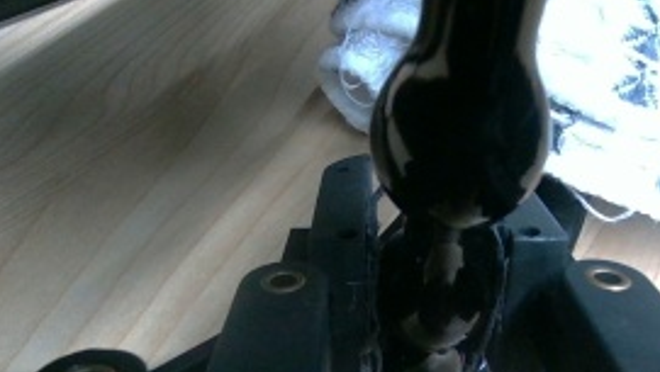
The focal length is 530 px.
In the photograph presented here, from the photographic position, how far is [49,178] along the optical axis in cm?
15.7

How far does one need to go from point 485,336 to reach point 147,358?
0.077 m

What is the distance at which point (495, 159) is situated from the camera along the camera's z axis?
0.214ft

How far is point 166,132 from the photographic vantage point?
165mm

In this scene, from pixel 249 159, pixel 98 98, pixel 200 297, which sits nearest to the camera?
pixel 200 297

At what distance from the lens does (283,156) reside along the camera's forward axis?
15.6 cm

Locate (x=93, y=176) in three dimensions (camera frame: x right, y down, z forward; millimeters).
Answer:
(-66, -2, 156)

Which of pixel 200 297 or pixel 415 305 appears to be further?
pixel 200 297

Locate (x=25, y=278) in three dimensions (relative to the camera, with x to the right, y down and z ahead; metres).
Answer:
(-0.075, 0.023, 0.136)

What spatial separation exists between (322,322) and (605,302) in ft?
0.124

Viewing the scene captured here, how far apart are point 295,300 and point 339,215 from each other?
0.020 m

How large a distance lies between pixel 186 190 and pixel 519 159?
10.6 centimetres

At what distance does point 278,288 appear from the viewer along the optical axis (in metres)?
0.077

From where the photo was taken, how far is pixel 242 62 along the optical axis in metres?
0.184

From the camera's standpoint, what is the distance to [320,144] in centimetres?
15.8

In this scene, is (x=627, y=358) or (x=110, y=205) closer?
(x=627, y=358)

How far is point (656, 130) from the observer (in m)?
0.114
